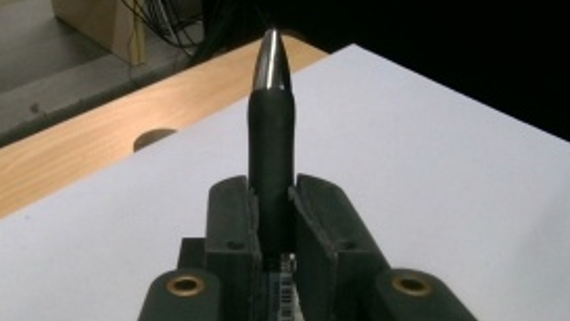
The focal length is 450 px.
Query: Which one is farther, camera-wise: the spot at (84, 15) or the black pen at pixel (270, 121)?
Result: spot at (84, 15)
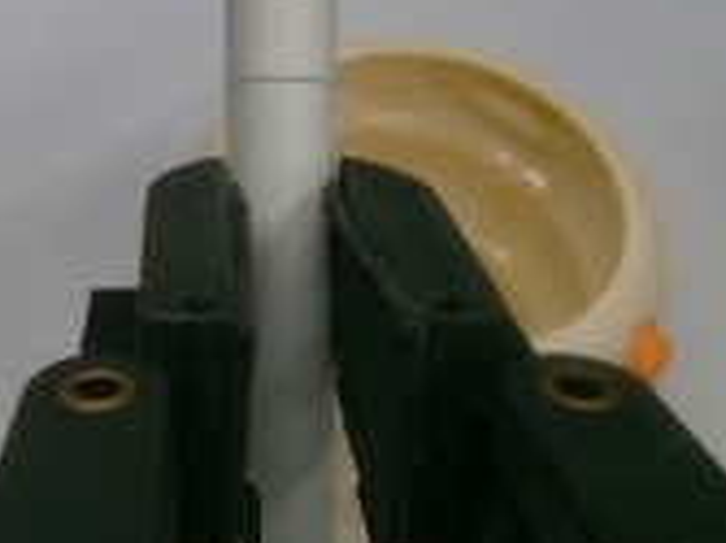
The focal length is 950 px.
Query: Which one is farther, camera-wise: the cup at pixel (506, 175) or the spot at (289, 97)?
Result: cup at pixel (506, 175)
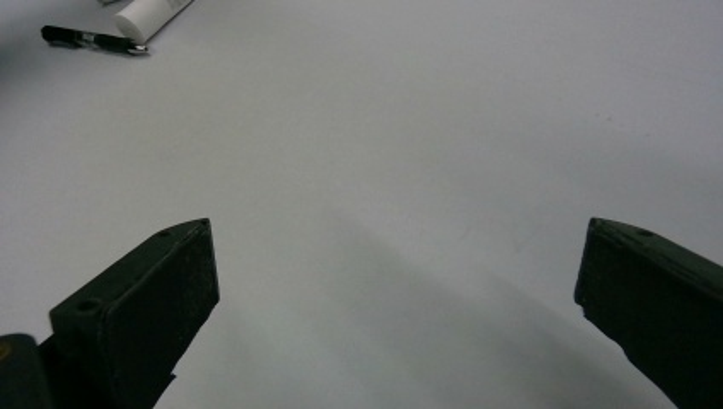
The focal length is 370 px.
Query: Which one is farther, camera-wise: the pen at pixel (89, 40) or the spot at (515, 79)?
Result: pen at pixel (89, 40)
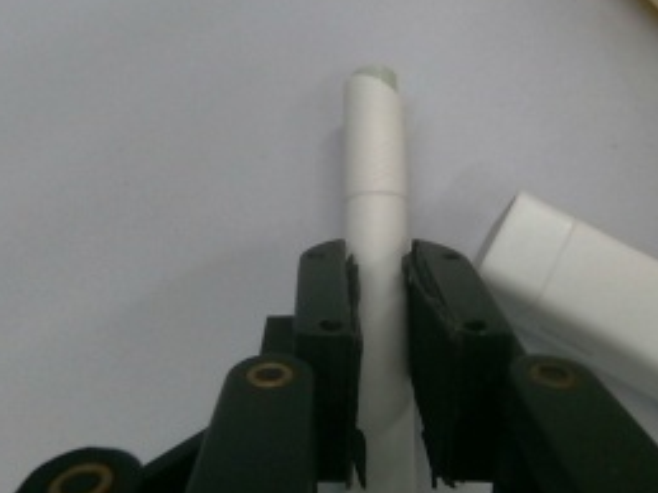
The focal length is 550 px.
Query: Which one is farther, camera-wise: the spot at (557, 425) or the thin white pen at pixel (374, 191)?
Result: thin white pen at pixel (374, 191)
